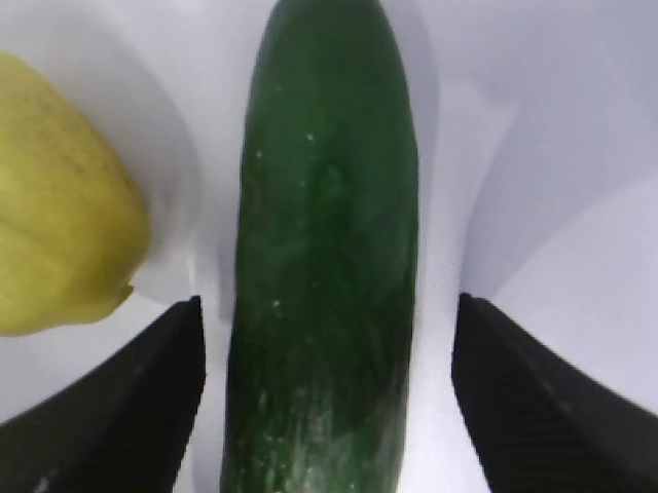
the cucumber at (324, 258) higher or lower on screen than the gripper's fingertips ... Higher.
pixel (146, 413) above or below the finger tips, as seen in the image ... Below.
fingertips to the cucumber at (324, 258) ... 30 millimeters.
